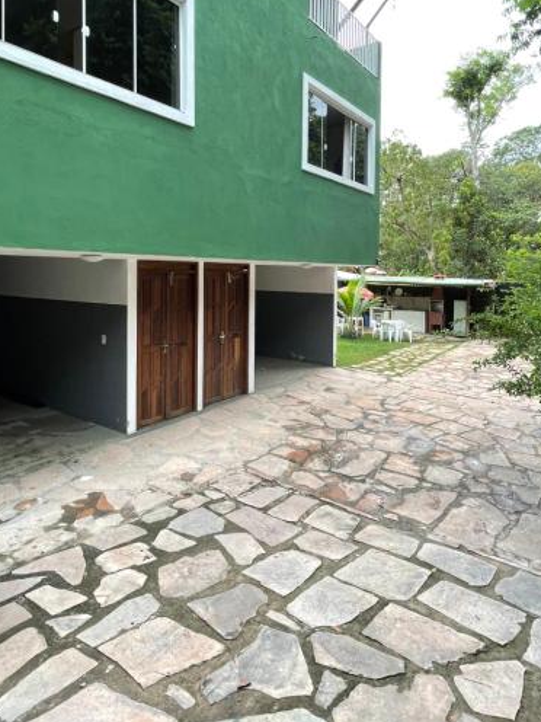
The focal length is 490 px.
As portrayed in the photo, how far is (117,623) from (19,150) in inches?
144

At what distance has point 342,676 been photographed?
306 cm

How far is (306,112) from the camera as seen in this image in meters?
7.73

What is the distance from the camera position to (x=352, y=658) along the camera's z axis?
3188 millimetres

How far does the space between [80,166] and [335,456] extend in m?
4.56

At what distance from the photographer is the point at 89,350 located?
24.6 feet

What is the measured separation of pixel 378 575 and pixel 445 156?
84.2 feet

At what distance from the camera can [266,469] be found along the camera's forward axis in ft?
20.2

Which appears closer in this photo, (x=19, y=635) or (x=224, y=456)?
(x=19, y=635)

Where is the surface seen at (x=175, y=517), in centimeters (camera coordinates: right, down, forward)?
(-89, 143, 495)

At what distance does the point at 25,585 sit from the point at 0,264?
20.7 feet

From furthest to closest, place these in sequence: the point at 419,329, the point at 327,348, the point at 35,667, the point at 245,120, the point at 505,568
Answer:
the point at 419,329
the point at 327,348
the point at 245,120
the point at 505,568
the point at 35,667

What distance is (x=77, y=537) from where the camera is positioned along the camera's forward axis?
4.60 m

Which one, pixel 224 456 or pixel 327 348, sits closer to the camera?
pixel 224 456

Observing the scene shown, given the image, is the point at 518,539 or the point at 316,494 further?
the point at 316,494

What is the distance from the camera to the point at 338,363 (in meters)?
12.9

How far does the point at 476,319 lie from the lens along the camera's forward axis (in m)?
5.91

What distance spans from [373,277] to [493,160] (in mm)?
16096

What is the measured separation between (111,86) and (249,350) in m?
5.75

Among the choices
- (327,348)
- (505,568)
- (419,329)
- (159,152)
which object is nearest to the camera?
(505,568)

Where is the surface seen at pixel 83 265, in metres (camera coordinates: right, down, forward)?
(-2.76, -1.46, 7.24)

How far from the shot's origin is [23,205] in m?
4.09

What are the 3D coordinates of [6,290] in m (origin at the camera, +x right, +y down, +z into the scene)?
(-4.48, -1.27, 8.44)
